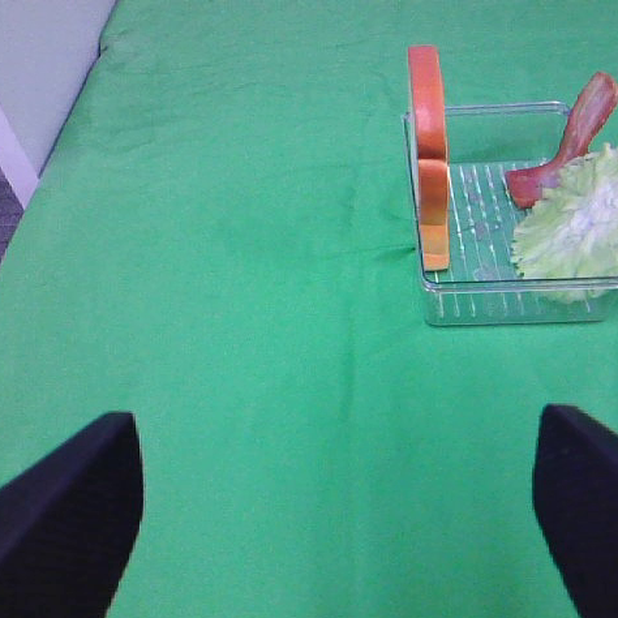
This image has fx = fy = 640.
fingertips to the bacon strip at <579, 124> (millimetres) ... 430
